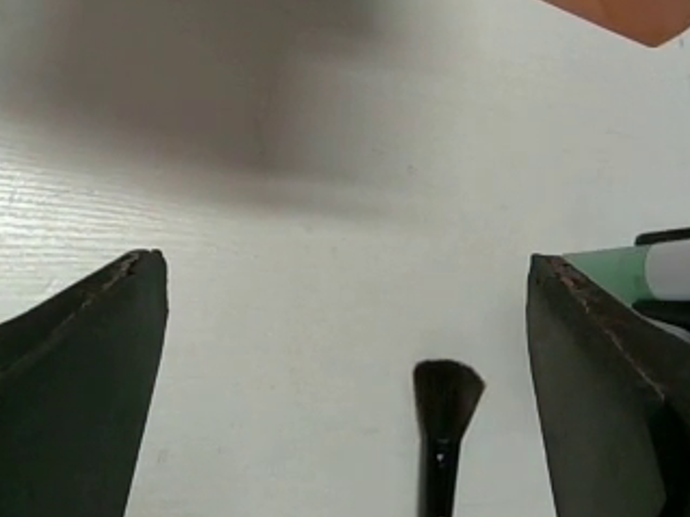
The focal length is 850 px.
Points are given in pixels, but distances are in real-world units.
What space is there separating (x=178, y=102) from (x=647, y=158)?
12.73 inches

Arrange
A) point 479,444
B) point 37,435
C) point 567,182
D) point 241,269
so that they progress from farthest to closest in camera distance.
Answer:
point 567,182
point 479,444
point 241,269
point 37,435

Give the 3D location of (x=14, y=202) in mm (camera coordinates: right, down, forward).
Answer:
(-131, -23, 340)

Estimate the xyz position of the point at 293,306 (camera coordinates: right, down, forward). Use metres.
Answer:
(-0.024, 0.022, 0.402)

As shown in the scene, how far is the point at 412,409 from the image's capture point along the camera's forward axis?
43.2cm

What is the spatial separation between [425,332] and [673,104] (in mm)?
268

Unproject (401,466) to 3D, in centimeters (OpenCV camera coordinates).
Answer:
(2.8, 10.1, 42.6)

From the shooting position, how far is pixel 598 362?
10.1 cm

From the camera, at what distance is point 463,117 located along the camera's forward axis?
0.469m

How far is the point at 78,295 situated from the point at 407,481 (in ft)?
1.081

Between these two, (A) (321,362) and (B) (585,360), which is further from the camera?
(A) (321,362)

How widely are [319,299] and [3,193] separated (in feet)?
0.489

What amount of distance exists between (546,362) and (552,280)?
1.3 cm

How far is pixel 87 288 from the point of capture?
0.125 m

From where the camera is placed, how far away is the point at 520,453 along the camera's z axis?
0.467 metres

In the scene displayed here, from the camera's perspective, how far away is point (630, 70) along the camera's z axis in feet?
1.804

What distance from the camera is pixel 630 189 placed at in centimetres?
53.7

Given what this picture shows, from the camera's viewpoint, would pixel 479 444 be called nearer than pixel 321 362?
No

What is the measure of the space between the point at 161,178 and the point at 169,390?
0.298 feet

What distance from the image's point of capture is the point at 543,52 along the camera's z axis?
0.508 metres

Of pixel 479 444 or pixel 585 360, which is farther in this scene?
pixel 479 444

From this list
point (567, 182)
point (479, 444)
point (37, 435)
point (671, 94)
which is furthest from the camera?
point (671, 94)

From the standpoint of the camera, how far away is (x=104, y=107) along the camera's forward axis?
0.362 meters
